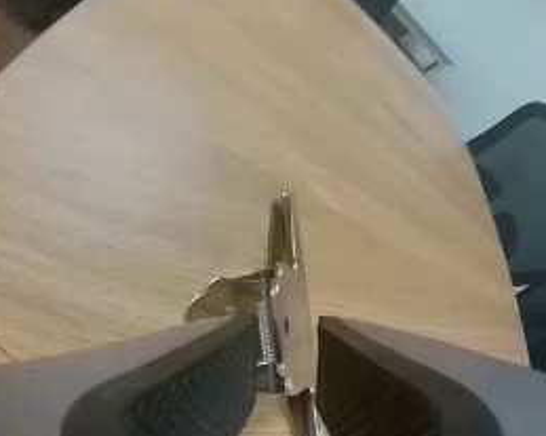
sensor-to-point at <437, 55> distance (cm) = 126
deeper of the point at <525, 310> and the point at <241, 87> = point at <525, 310>
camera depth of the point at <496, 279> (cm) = 43
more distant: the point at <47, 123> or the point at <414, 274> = point at <414, 274>
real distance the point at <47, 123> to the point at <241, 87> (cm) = 13
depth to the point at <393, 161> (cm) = 33
